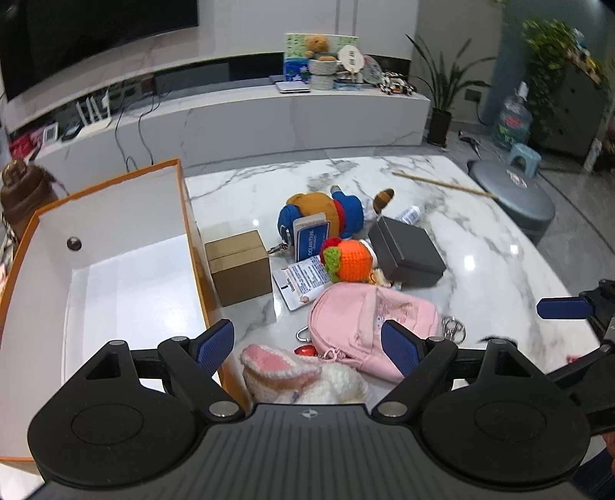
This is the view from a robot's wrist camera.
Measured from the camera, the marble table at (480, 238) is 389mm away.
The brown cardboard box at (240, 265) and the bear plush at (326, 212) sit about 122mm from each other.
Of the open orange box at (115, 268) and the brown cardboard box at (240, 265), the one in front from the camera's view is the brown cardboard box.
The camera is separated from the black box at (408, 249) by 292mm.
The front-to-back separation from the bear plush at (326, 212) back to the grey round stool at (515, 196) is 167mm.
The distance between the lens and the pink pouch at (369, 326) is 237mm.
The wooden stick at (441, 184) appears at a camera distance of 482mm.
The estimated distance from the marble table at (480, 238) to the spot at pixel (129, 203) is 495mm.
